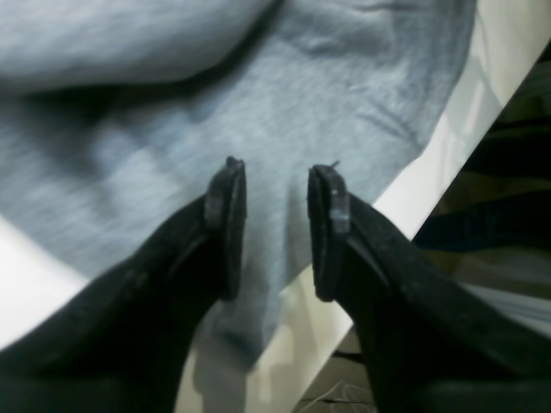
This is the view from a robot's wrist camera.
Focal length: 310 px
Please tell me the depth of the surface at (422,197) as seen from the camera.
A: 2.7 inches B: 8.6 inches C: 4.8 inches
B
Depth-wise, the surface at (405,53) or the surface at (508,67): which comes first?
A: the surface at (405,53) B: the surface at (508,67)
A
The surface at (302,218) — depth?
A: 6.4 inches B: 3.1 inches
A
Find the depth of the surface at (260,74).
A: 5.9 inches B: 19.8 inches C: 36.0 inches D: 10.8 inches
A
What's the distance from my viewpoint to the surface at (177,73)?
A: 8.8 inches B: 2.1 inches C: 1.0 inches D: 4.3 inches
D
